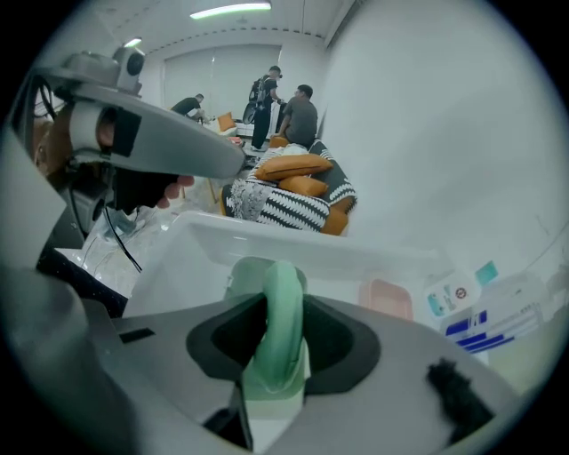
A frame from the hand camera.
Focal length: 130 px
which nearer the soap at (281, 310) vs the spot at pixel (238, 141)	The soap at (281, 310).
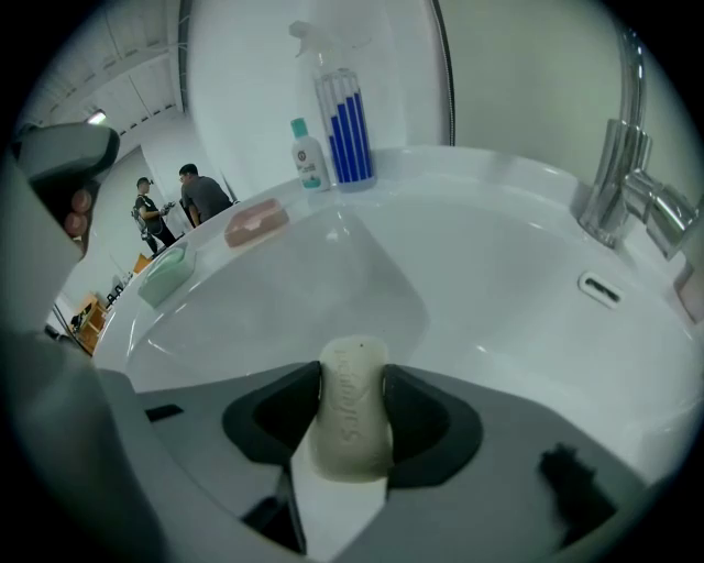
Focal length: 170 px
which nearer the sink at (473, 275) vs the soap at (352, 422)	The soap.
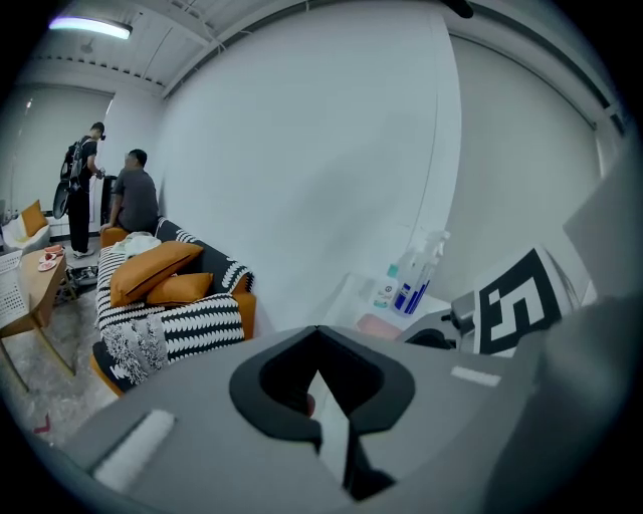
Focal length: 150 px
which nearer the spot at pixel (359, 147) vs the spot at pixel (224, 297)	The spot at pixel (359, 147).
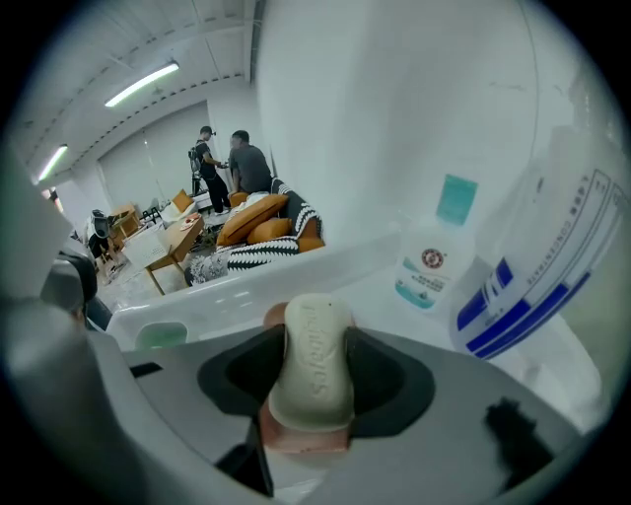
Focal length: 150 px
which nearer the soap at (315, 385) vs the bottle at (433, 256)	The soap.
